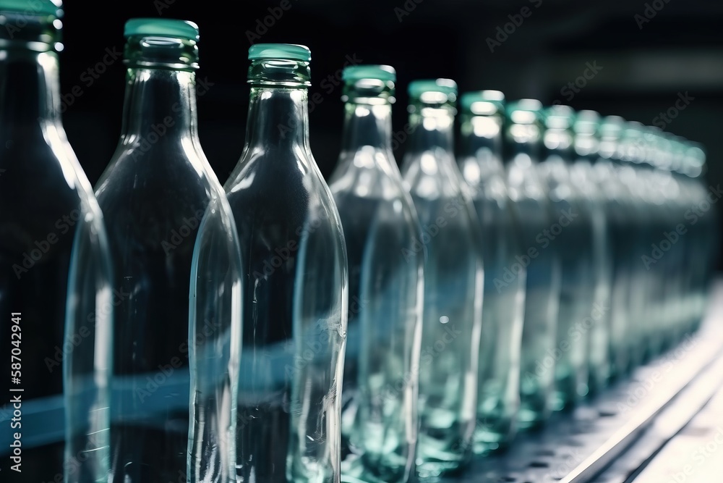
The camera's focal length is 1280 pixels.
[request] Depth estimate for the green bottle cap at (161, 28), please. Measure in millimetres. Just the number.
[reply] 584
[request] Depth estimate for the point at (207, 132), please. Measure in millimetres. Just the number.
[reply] 1099
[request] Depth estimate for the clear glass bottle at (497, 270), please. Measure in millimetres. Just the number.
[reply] 859
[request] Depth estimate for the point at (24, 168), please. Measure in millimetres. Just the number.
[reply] 540
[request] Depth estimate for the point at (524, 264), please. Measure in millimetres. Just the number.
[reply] 874
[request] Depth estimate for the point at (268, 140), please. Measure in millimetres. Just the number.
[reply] 634
